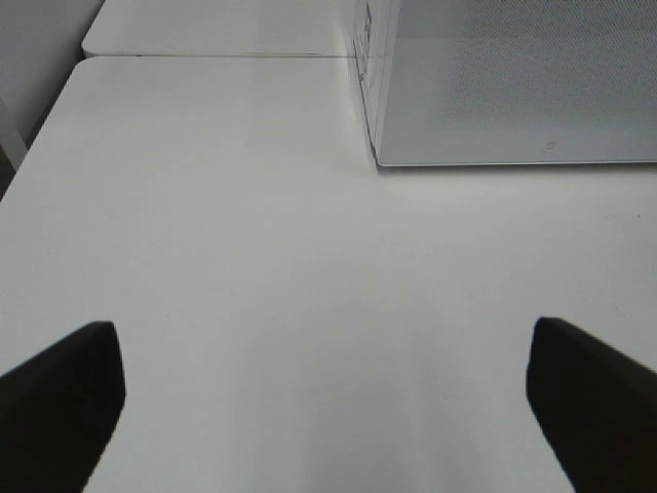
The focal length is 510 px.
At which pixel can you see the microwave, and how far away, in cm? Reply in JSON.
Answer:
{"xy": [493, 92], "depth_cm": 45.3}

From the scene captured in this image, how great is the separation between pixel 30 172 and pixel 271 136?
0.807 ft

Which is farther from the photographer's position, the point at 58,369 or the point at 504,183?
the point at 504,183

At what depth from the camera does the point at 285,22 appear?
0.728 m

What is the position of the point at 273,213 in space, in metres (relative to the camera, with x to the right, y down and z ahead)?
(-0.050, -0.010, 0.478)

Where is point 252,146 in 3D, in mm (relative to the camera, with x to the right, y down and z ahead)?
(-80, -83, 544)

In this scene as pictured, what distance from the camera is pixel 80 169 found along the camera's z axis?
0.518 m

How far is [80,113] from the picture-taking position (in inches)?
22.90

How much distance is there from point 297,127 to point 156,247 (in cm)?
20.9

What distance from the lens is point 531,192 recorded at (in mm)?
495

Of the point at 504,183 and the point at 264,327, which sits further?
the point at 504,183

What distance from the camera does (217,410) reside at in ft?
1.143

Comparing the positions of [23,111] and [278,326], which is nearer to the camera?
[278,326]

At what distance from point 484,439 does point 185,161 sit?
376 millimetres

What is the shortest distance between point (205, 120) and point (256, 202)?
0.481ft

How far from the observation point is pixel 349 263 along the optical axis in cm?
43.8

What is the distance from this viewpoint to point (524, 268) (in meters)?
0.433

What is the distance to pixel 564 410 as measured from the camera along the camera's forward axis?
107mm
